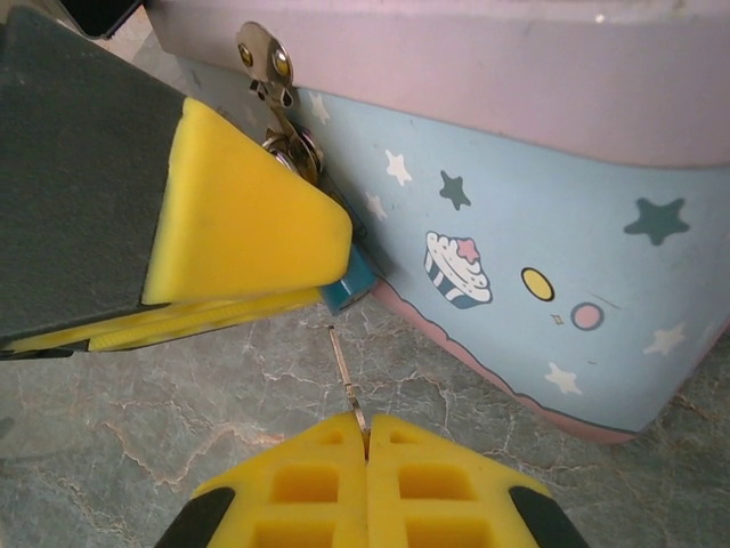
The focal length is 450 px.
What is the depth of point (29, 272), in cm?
6.6
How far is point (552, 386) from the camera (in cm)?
8.2
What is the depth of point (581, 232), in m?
0.062
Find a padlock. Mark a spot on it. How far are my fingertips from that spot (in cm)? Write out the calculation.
Where the fingertips would meet: pixel (371, 438), depth ~ 9.3 cm
Padlock: pixel (349, 281), depth ~ 9.4 cm
Ahead = object depth - fingertip depth = 9.4 - 9.3 = 0.1 cm
Right of the fingertips ~ -0.5 cm
Down from the fingertips ~ -3.3 cm
Distance = sqrt(ahead**2 + right**2 + down**2) = sqrt(0.1**2 + (-0.5)**2 + (-3.3)**2) = 3.3 cm
